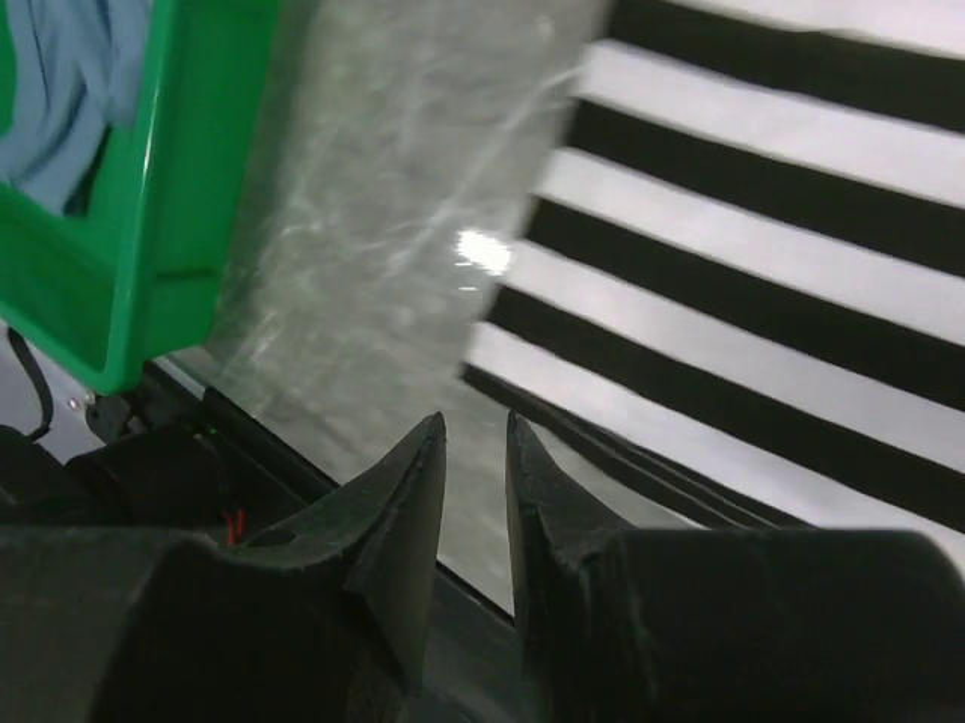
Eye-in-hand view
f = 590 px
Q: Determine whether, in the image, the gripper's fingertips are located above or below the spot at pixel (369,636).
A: Above.
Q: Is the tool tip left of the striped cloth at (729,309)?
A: Yes.
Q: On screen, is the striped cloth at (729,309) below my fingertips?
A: No.
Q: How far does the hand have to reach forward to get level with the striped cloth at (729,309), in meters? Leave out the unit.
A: 0.069
